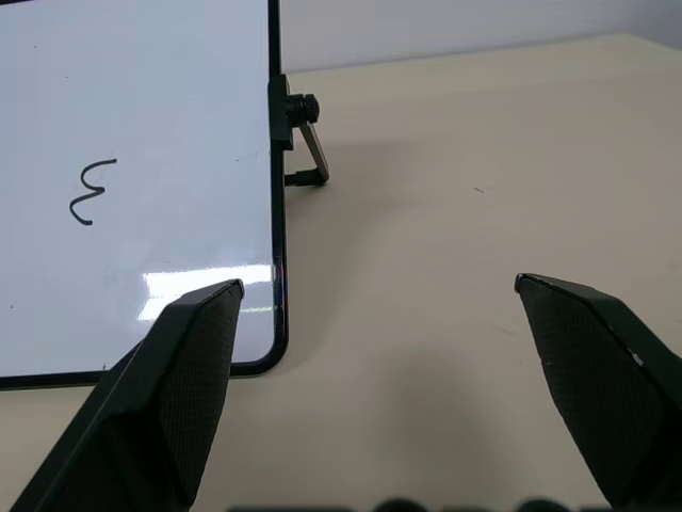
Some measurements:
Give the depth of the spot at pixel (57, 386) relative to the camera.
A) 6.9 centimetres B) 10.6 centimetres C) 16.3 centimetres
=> C
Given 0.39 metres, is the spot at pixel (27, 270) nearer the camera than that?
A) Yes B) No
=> A
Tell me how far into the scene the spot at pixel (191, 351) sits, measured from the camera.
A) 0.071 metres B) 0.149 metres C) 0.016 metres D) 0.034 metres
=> A
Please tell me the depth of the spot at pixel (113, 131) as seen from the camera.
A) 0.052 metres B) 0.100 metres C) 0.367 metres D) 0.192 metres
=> D
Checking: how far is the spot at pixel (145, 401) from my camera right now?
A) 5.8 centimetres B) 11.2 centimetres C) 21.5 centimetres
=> A
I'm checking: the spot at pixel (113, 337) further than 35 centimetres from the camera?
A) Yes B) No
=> B
